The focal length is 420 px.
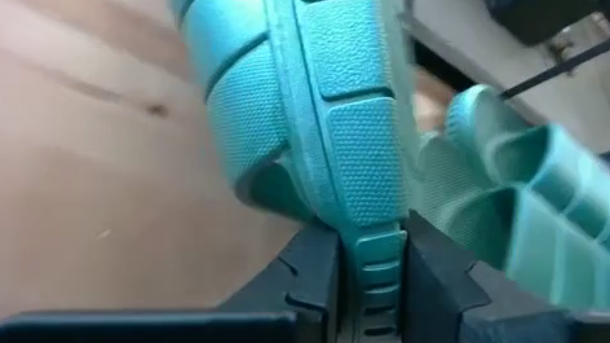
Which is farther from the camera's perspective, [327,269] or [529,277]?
[529,277]

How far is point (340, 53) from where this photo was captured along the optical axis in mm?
83

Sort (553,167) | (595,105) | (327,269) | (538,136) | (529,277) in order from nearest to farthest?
1. (327,269)
2. (529,277)
3. (553,167)
4. (538,136)
5. (595,105)

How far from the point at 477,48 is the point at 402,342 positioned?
2972 mm

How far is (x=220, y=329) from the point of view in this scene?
0.116 ft

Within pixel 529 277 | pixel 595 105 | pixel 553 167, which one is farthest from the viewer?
pixel 595 105

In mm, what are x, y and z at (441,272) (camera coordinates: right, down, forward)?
(23, 17, 69)

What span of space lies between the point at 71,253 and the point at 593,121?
4.46 meters

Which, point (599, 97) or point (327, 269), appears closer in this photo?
point (327, 269)

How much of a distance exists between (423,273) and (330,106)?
0.04 m

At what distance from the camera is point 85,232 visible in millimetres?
125

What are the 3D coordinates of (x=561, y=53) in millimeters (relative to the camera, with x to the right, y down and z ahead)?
(2422, -1109, 3738)

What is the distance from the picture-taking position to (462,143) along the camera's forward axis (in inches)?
8.92

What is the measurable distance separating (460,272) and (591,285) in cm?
16.3

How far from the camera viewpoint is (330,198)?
0.09m

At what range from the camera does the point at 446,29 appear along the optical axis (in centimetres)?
250.1

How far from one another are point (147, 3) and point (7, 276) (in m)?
0.11

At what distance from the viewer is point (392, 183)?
8.4cm

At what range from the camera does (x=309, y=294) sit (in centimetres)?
6.3

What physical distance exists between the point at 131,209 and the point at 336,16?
0.296 feet

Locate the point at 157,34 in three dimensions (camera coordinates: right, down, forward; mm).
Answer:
(-57, -53, 163)

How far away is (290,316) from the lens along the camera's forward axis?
0.04 meters

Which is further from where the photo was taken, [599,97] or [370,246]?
[599,97]
